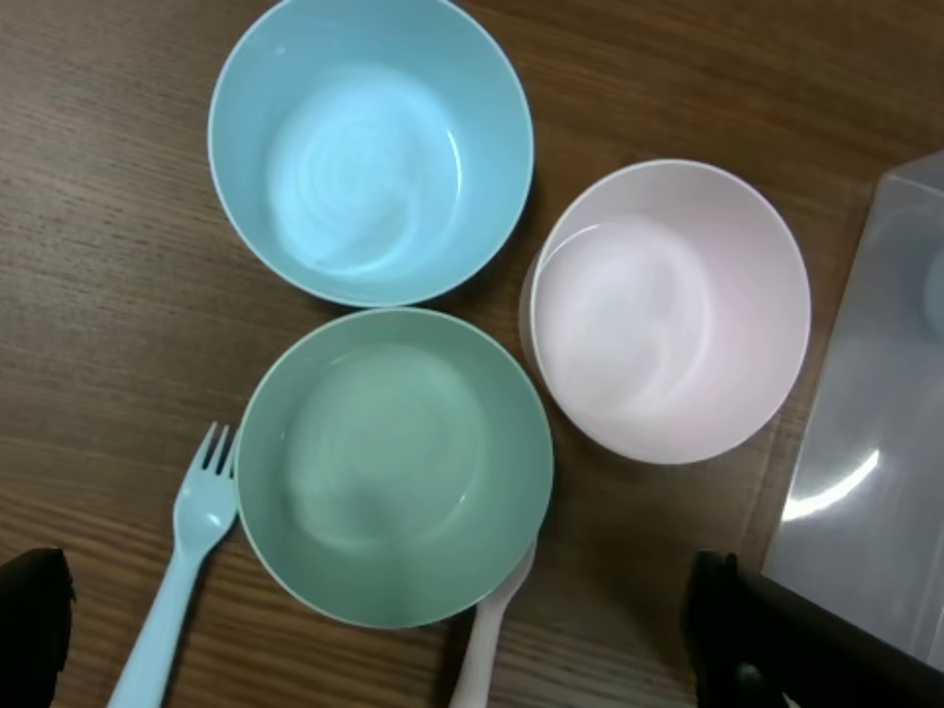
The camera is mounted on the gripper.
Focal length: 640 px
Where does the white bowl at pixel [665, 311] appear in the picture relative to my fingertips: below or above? Above.
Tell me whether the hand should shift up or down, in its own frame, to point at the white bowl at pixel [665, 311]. down
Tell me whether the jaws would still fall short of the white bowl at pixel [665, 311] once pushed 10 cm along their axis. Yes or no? Yes.
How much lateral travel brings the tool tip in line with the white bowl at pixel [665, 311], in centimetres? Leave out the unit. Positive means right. 13.2
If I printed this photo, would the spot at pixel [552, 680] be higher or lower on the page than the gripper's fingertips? Lower.
